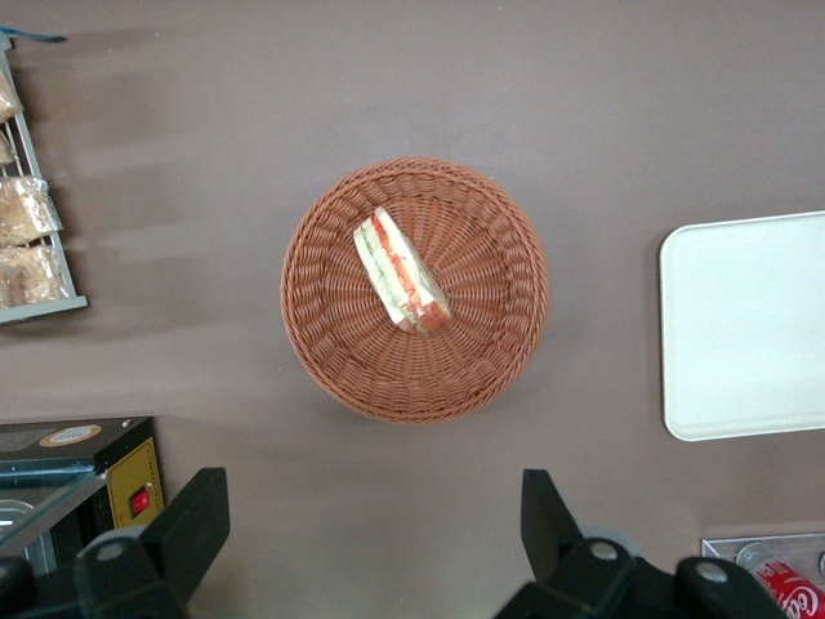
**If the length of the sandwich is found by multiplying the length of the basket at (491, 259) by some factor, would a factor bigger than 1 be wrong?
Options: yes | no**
yes

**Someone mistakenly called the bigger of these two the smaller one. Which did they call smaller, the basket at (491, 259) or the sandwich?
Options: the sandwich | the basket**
the basket

